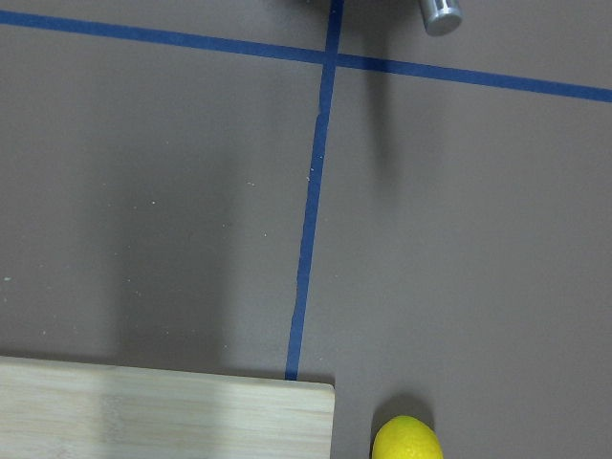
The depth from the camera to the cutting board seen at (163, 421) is 339 mm.
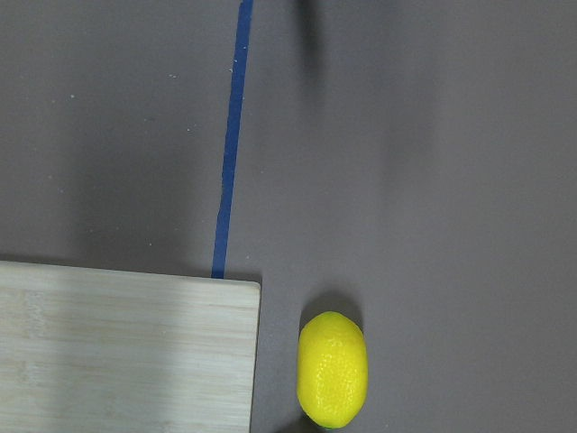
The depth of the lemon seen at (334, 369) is 295 mm.
